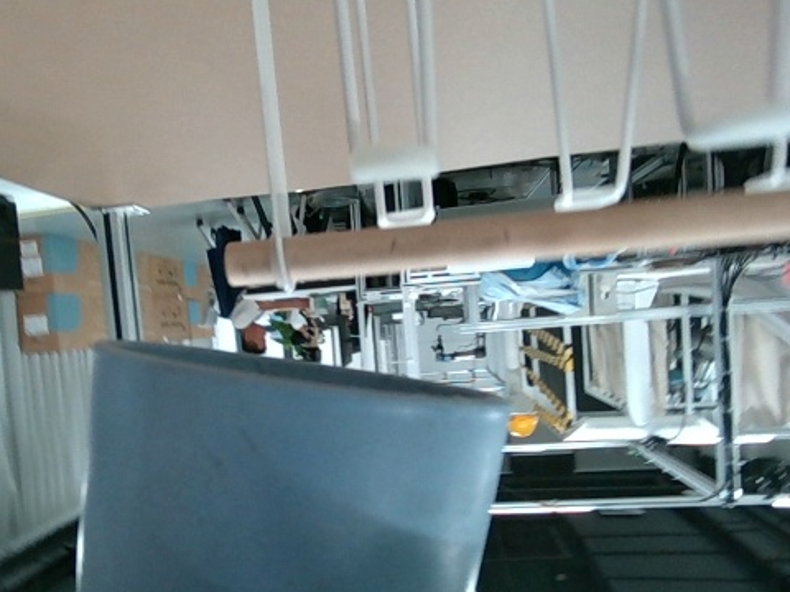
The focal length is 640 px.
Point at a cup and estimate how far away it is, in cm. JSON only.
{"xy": [280, 545], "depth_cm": 9.7}
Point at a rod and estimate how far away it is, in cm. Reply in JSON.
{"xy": [558, 235], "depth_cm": 17.9}
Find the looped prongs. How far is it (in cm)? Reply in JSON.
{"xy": [389, 165], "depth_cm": 22.1}
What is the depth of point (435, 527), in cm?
10.3
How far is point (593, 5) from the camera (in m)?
0.415
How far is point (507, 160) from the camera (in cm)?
81.5
